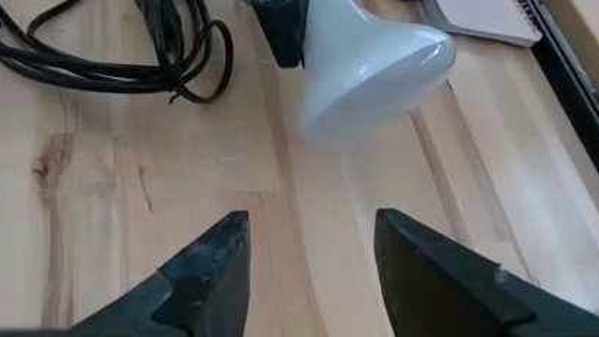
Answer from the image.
Query: More than 300 mm between the camera and the spot at [579, 48]? Yes or no?
Result: yes
Query: How far is the spot at [295, 155] located from the spot at [579, 48]? I need it in mm.
Result: around 386 mm
Query: How far away does the spot at [458, 206] sit from the point where this was shot? I need it in mm.
Result: around 332 mm
Query: Camera-to-spot at [295, 155] range? I need it in mm.
Result: around 291 mm
Query: How much larger is the depth of the spot at [496, 256] than that of the spot at [357, 40]? I need it in mm.
Result: around 81 mm
